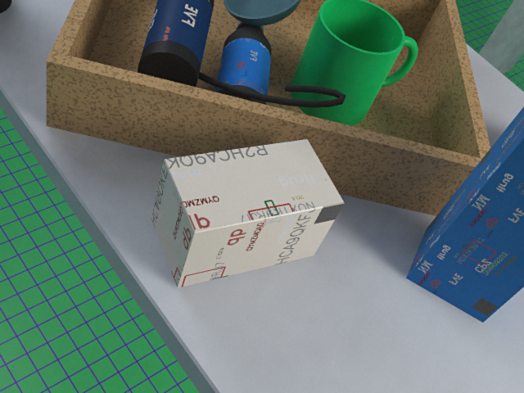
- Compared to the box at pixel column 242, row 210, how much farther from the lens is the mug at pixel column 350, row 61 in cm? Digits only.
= 13.5
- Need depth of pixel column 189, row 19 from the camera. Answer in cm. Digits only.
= 55.5
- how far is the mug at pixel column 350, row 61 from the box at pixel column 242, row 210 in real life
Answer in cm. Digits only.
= 21.6
